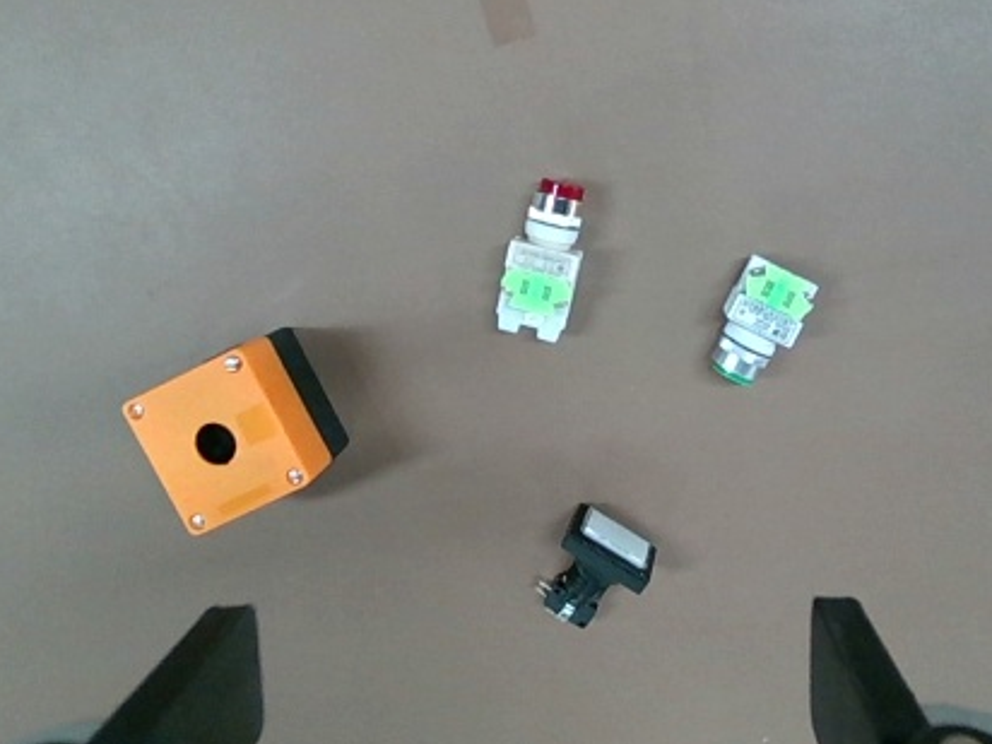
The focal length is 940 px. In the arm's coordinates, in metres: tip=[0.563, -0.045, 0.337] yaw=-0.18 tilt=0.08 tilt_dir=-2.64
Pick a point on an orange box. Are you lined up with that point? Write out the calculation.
Orange box: at (241, 429)
Spot straight below the gripper: (622, 296)
Offset right in the image ≈ -0.186 m
Offset up in the image ≈ -0.055 m
Image right, in the arm's axes = (cos(yaw), sin(yaw)) = (cos(-0.18), sin(-0.18)) = (0.984, -0.179)
Image up, in the arm's axes = (-sin(yaw), cos(yaw)) = (0.179, 0.984)
Move = offset right * image right + offset up * image up = -0.186 * (0.984, -0.179) + (-0.055) * (0.179, 0.984) = (-0.193, -0.021) m
Target = tip + move = (0.563, -0.045) + (-0.193, -0.021) = (0.370, -0.066) m
Distance to move = sqrt((-0.193)^2 + (-0.021)^2) = 0.194 m
Lined up (within 0.02 m)? 0.194 >= 0.02, so no
